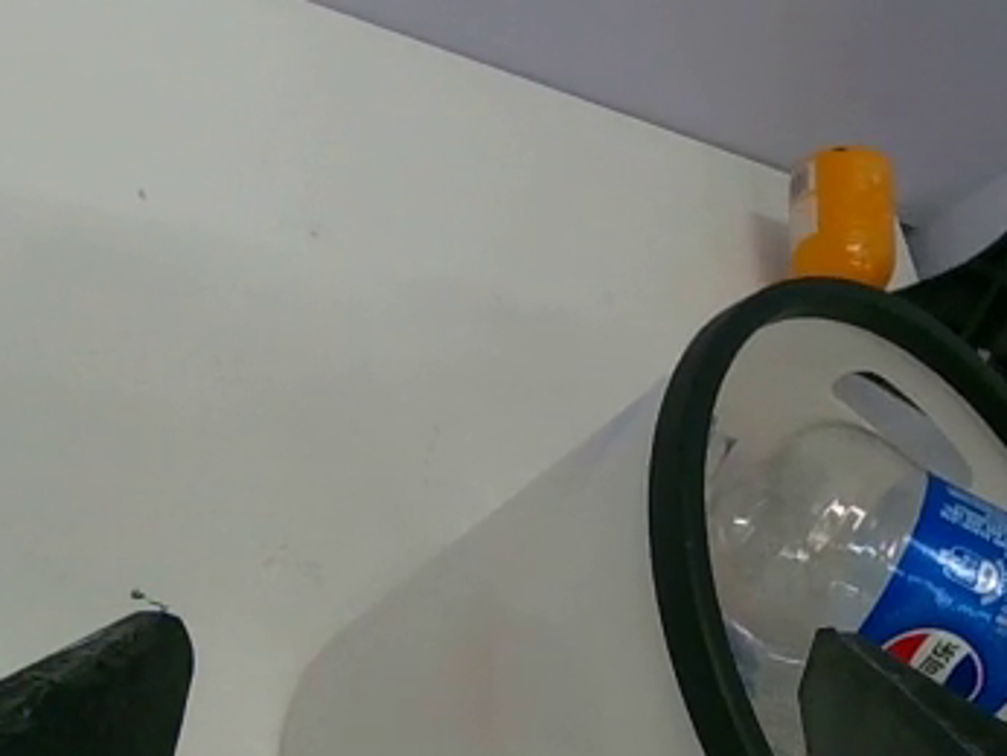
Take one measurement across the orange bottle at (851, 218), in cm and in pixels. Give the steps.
True size ≈ 6.2 cm
Edges: (790, 218), (894, 218)
Size in the image = 894 - 790 = 104 px
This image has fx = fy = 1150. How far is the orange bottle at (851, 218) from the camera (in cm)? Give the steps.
Distance from the camera = focal length * true size / size in the image = 1150 * 6.2 / 104 = 68.6 cm
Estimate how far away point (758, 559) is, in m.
0.293
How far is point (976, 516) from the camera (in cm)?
28.4
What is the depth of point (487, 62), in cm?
65.9
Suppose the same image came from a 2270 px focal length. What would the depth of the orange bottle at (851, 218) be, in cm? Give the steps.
Distance from the camera = focal length * true size / size in the image = 2270 * 6.2 / 104 = 135.3 cm
